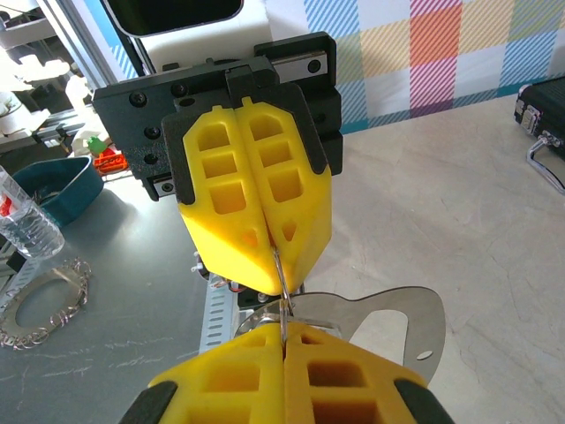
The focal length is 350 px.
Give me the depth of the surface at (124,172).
78.7 cm
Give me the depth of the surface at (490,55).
64.7 cm
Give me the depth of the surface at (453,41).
62.8 cm
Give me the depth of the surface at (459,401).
31.4 cm
